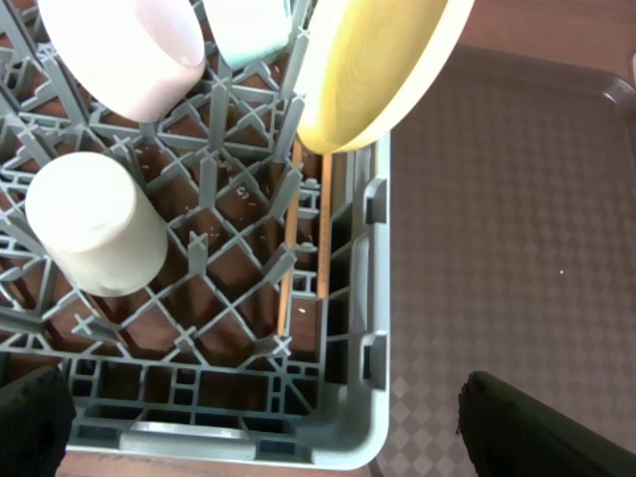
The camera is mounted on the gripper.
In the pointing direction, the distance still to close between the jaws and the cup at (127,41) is 20.8cm.
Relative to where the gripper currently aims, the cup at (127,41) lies 8.1cm left and 6.6cm up.
